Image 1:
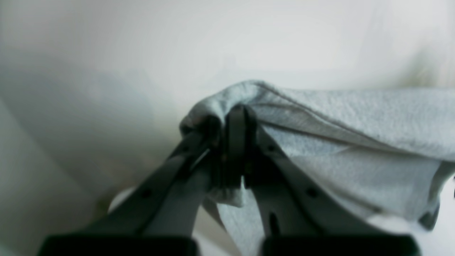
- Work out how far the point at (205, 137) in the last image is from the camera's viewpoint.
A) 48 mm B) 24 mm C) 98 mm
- C
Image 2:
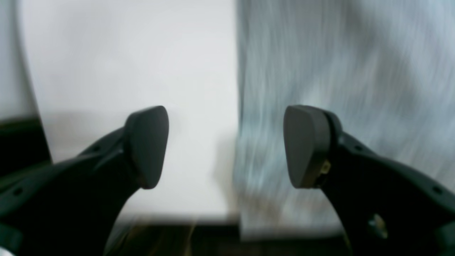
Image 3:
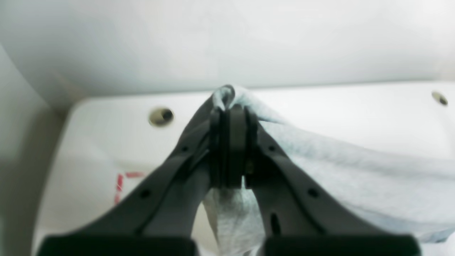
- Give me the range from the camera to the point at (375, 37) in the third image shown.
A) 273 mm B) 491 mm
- B
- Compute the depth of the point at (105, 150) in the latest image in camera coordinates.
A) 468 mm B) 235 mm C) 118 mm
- A
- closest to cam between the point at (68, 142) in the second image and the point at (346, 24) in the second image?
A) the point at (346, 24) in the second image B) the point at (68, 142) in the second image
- A
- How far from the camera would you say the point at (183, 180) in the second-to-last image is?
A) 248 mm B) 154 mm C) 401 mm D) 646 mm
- A
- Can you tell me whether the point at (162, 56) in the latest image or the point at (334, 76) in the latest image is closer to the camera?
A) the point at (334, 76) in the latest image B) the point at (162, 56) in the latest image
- B
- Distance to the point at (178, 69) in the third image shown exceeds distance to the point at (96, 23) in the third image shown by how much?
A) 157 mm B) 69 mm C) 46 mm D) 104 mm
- D
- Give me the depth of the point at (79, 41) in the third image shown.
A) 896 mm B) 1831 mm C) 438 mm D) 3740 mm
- C
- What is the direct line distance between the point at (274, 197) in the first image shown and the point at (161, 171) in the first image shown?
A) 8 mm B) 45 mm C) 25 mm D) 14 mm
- B
